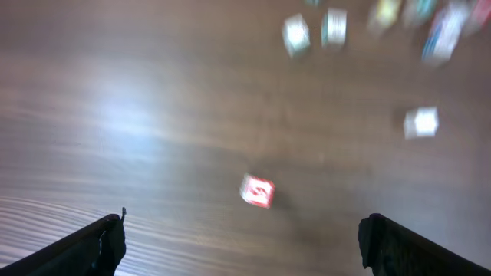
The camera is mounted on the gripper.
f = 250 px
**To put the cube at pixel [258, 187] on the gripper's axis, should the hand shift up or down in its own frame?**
down

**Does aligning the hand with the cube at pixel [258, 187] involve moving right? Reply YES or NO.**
YES.

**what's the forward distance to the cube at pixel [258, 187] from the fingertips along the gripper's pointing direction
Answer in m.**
0.173

